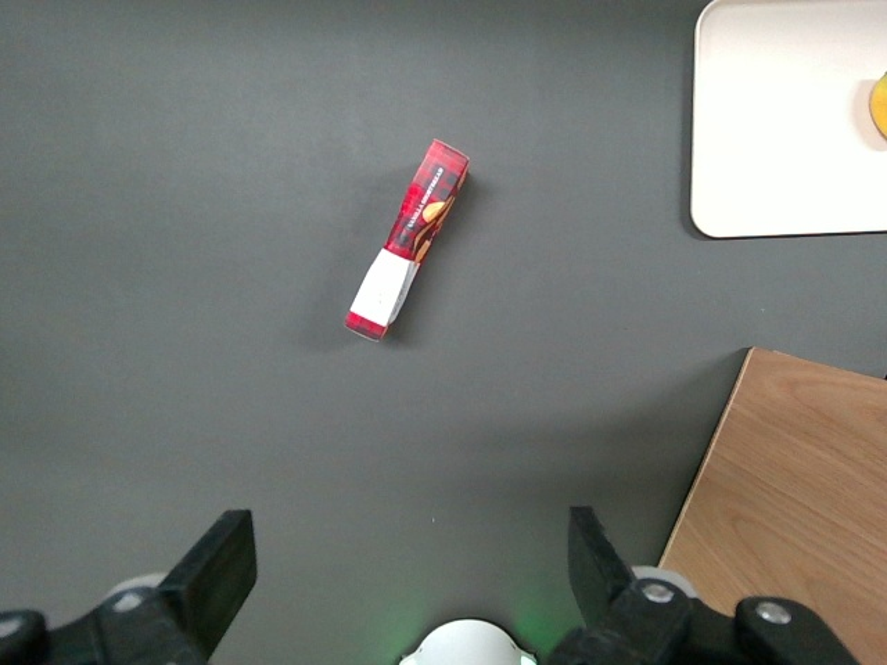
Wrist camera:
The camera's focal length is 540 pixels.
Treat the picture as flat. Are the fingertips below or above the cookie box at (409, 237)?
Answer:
The fingertips appear below the cookie box at (409, 237) in the picture.
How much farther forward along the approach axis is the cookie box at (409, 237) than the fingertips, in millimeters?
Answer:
Around 394 millimeters forward.
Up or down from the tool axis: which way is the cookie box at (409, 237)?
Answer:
Move the gripper up.
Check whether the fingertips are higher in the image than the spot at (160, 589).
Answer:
Yes.
